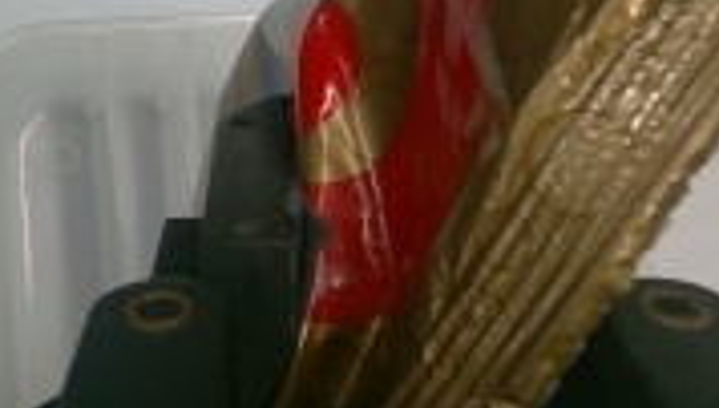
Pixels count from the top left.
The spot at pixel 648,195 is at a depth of 7.0 centimeters.
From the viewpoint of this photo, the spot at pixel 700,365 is 7.3 centimeters away.
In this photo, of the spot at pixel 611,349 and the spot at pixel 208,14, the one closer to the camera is the spot at pixel 611,349.
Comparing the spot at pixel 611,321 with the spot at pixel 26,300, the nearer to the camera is the spot at pixel 611,321.
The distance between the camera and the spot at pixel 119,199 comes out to 30.0 centimeters.
